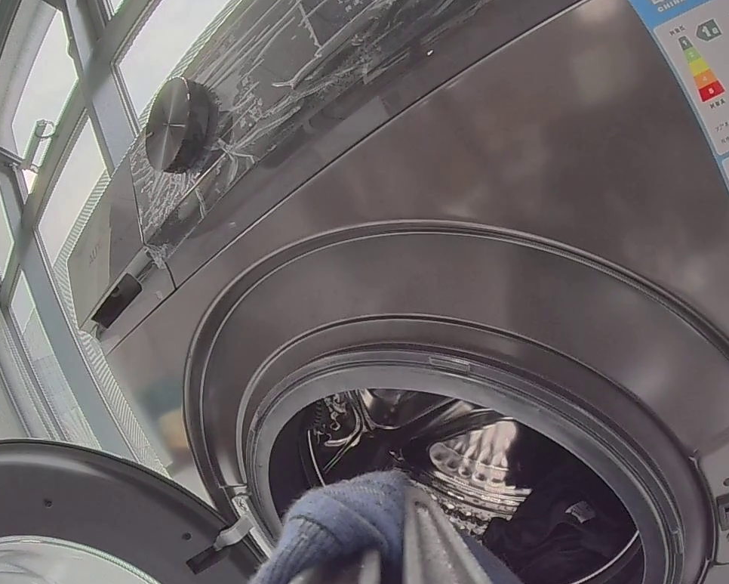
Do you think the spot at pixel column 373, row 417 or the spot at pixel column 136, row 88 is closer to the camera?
The spot at pixel column 373, row 417 is the nearer one.
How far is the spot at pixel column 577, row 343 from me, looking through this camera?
It's about 6.4 inches away.
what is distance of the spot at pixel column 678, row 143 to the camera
About 4.5 inches from the camera.
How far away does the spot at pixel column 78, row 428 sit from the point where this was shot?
89.0 inches or so.
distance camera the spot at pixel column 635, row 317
Roughly 5.7 inches.
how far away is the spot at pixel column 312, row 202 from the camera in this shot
Depth: 7.9 inches.
